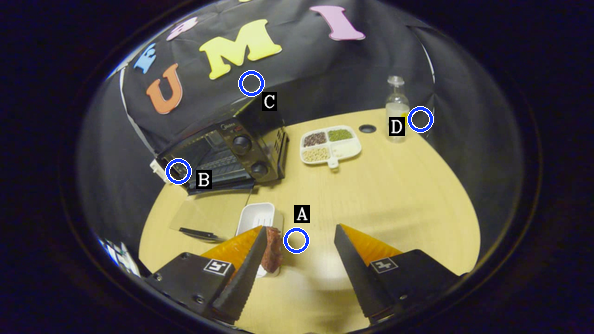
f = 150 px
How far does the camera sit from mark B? ~35.0 cm
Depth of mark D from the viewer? ~59.3 cm
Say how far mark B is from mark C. ~49.3 cm
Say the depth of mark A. ~23.0 cm
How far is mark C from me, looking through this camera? ~51.2 cm
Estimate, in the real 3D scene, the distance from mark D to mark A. ~90.3 cm
